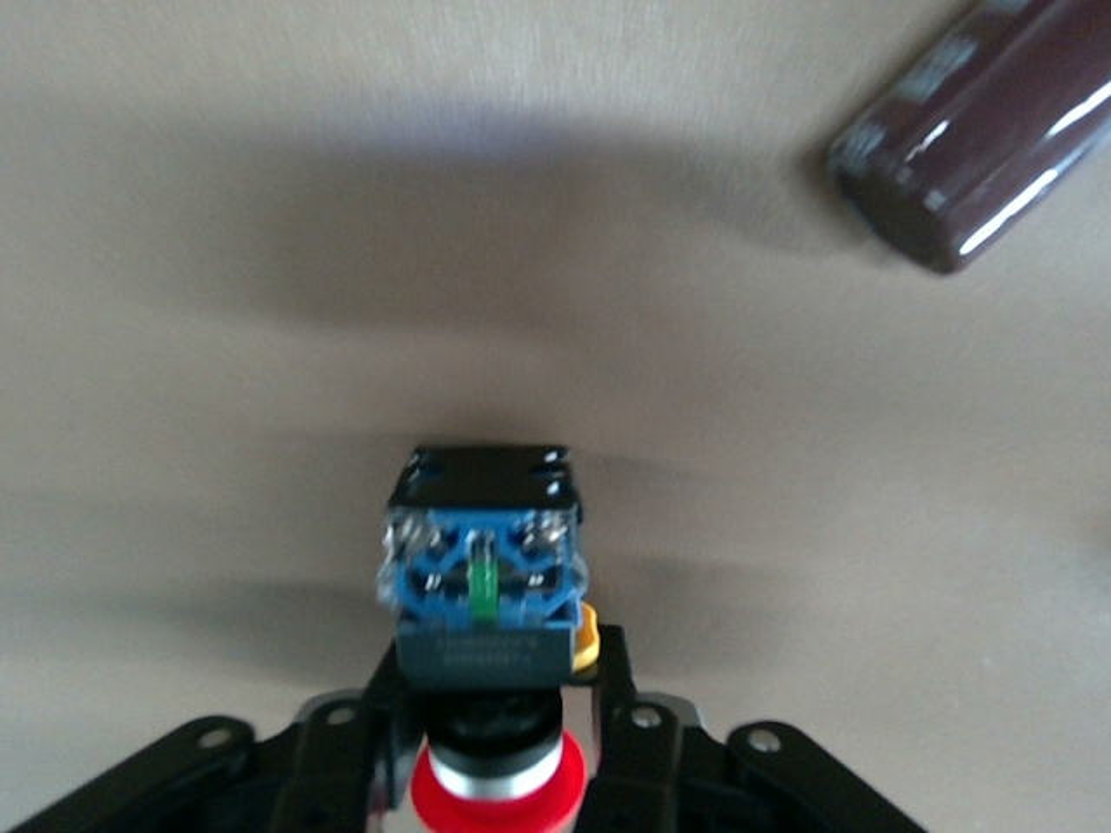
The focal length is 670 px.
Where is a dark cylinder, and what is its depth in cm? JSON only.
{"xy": [981, 129], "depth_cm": 10.0}
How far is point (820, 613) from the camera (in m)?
0.16
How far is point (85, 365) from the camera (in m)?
0.13
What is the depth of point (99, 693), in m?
0.16
